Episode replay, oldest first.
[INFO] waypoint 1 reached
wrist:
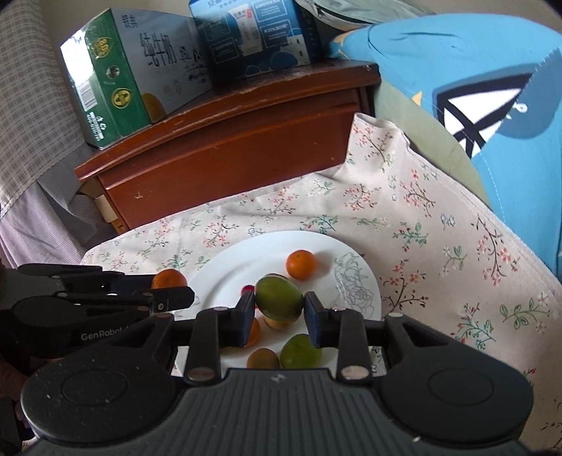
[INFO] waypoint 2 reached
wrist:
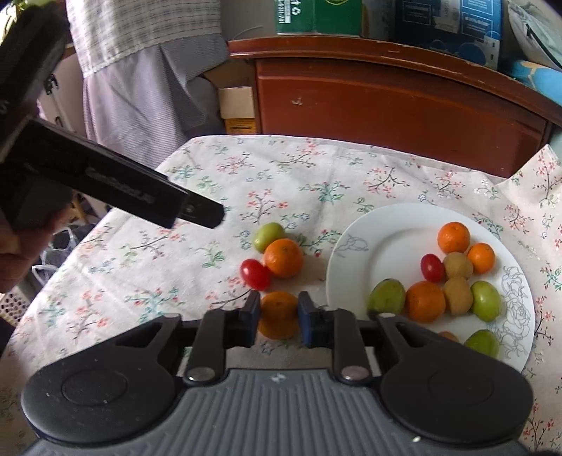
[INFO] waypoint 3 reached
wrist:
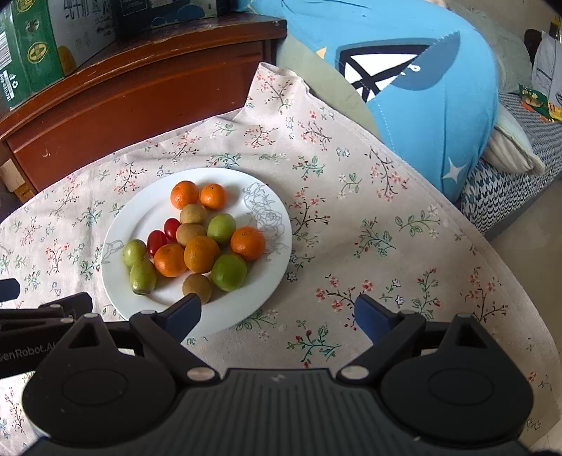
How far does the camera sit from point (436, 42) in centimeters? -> 12.2
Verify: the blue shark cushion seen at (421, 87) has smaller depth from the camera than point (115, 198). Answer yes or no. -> Yes.
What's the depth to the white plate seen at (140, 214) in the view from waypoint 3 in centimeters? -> 27.2
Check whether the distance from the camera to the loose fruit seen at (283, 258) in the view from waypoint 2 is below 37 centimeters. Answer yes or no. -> Yes.
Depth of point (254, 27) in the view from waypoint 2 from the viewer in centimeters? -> 58.7
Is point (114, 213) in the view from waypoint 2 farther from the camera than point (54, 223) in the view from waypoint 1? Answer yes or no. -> No.
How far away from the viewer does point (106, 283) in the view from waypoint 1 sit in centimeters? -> 18.3
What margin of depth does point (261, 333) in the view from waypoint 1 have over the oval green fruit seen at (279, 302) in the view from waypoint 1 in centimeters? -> 9.0
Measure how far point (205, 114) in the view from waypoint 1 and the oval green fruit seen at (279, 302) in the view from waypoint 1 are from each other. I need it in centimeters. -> 27.1
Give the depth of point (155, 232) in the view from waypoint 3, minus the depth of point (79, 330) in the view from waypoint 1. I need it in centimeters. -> 14.5
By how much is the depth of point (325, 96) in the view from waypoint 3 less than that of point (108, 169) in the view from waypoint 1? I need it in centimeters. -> 7.3
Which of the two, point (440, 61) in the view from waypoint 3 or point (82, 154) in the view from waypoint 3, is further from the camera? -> point (82, 154) in the view from waypoint 3
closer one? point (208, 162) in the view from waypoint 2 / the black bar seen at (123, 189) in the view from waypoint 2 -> black bar seen at (123, 189) in the view from waypoint 2
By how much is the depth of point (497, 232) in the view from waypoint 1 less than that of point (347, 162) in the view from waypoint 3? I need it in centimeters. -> 13.5
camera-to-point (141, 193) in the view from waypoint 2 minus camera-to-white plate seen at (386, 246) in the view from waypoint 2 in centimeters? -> -10.9
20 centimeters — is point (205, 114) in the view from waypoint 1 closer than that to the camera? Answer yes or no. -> No.
